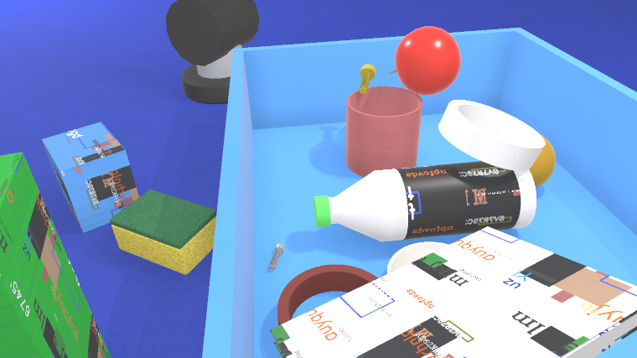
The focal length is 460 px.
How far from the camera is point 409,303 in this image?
32.6cm

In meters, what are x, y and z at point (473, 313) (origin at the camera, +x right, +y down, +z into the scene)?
(0.099, 0.086, 0.301)

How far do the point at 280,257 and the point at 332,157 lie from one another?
0.20m

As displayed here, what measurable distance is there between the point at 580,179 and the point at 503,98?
19.9 cm

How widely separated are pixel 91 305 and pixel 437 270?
0.980 feet

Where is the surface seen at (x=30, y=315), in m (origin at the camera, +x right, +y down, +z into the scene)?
(-0.140, 0.066, 0.221)

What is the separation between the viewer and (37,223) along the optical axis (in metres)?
0.26

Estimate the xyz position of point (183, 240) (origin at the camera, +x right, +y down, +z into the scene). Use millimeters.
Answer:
(-123, 55, 418)

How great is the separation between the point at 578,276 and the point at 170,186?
436 mm

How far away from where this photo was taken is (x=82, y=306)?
12.18 inches

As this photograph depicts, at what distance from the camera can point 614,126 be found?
477mm

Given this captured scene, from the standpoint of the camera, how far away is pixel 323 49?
24.56 inches

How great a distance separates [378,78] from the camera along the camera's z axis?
656 mm

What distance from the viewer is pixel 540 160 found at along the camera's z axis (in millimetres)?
491

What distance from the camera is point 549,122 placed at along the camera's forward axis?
23.08 inches

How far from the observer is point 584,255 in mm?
442
